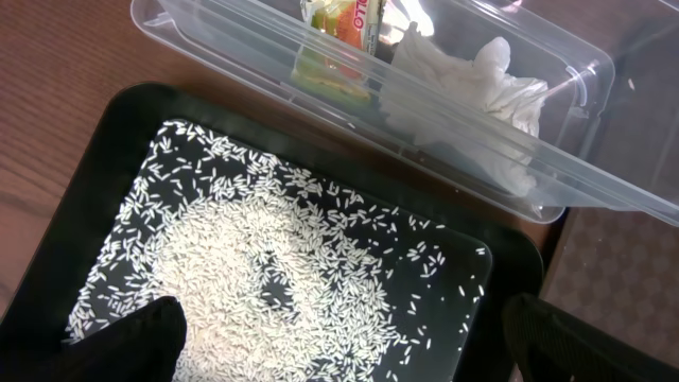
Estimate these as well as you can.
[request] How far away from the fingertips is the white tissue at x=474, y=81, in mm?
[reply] Approx. 177mm
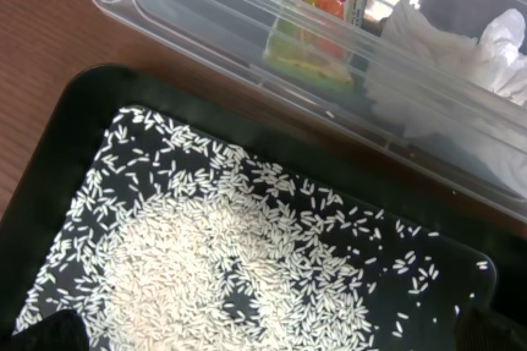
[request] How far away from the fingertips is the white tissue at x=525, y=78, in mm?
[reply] Approx. 199mm
